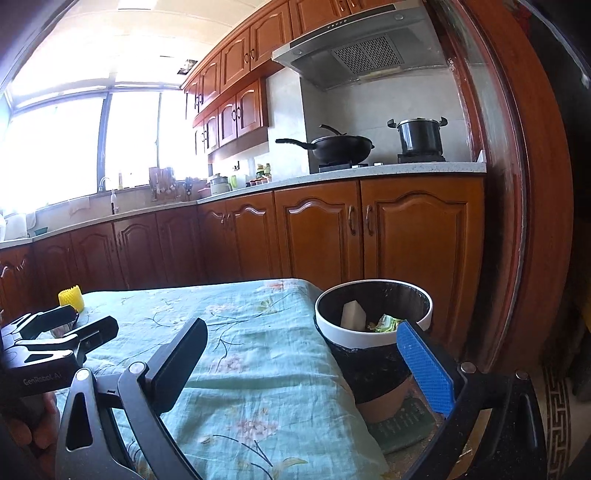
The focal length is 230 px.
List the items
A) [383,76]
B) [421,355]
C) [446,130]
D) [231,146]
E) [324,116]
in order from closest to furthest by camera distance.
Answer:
[421,355] → [446,130] → [383,76] → [324,116] → [231,146]

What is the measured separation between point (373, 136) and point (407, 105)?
0.311m

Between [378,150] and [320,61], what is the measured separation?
67.0 centimetres

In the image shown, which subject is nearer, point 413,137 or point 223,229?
point 413,137

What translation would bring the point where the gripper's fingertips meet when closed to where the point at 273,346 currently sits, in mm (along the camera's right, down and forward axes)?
(-39, 96, 175)

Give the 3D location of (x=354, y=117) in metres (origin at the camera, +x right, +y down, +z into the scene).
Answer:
(0.353, -0.879, 1.259)

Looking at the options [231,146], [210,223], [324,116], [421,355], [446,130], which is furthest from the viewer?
[231,146]

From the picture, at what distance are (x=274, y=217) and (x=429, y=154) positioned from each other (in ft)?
2.566

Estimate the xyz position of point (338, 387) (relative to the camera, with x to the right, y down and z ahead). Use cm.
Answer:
(4.3, 14.9, 21.8)

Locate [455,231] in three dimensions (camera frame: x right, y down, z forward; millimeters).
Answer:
(500, -70, 606)

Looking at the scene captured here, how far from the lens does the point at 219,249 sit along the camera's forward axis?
5.129ft

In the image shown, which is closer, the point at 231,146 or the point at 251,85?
the point at 251,85

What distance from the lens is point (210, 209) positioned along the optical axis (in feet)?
5.034

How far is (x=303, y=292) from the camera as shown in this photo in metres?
0.500

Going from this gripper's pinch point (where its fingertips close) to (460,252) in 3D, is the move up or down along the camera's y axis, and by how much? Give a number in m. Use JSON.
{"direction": "up", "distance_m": 0.039}

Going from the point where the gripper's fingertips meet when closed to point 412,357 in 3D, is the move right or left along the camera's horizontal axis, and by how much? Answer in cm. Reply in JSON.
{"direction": "right", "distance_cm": 5.0}

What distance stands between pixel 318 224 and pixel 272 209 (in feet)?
0.938

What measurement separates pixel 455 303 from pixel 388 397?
52.3 centimetres

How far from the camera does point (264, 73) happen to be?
4.055 ft

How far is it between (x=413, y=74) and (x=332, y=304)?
4.653ft

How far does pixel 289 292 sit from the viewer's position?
1.602 ft

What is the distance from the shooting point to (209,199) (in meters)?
1.505

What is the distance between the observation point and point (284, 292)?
49.0 cm

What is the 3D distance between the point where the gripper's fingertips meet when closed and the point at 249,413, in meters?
0.150

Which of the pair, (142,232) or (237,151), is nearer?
(142,232)

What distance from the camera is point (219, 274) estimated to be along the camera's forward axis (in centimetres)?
164.5

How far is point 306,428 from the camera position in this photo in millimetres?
165
